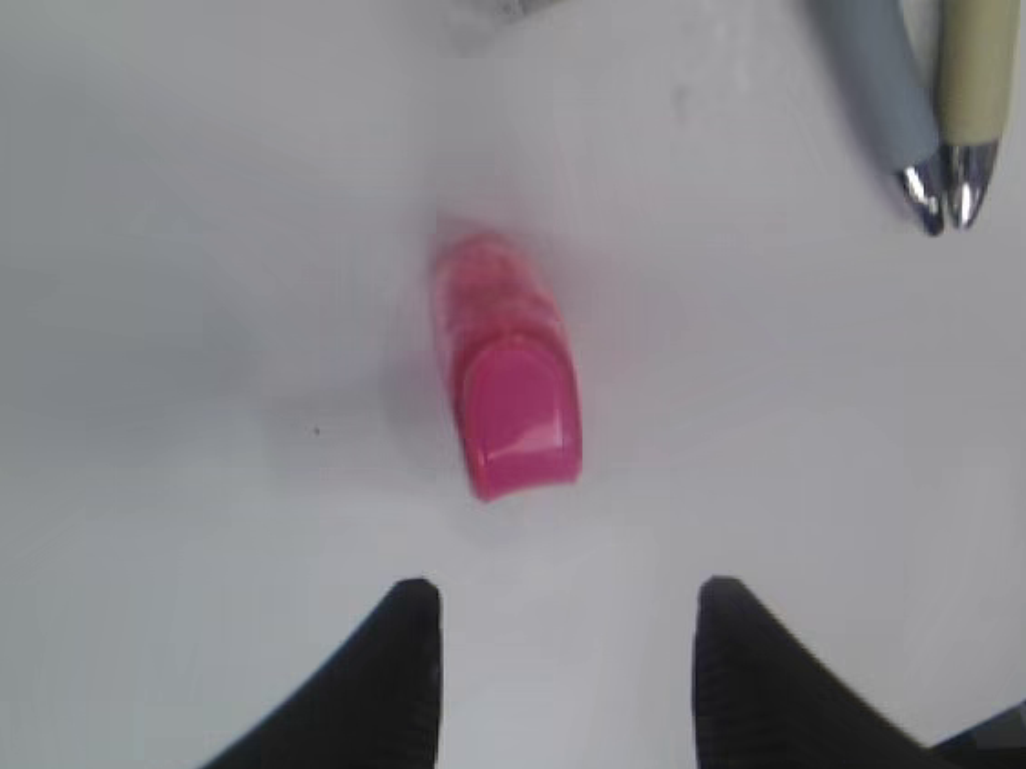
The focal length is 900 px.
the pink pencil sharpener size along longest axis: 44 millimeters.
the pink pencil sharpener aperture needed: 19 millimeters.
